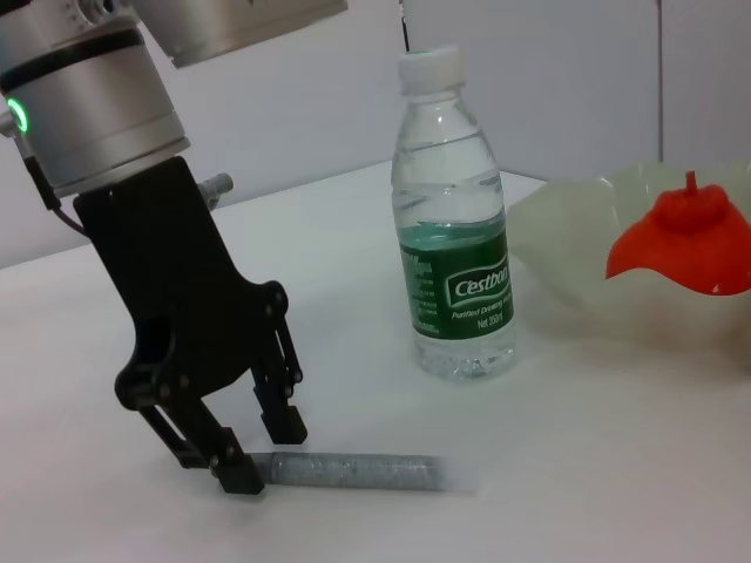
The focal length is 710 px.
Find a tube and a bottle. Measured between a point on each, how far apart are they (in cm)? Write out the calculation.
Tube: at (352, 472), depth ≈ 34.9 cm
Bottle: at (454, 235), depth ≈ 37.1 cm
Offset across the image ≈ 12.9 cm
Depth offset = 37.1 − 34.9 = 2.2 cm
Distance = √(offset across the image² + depth offset²) = √(12.9² + 2.2²) = 13.1 cm
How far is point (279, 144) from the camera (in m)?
0.876
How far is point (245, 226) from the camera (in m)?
0.771
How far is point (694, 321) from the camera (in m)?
0.379
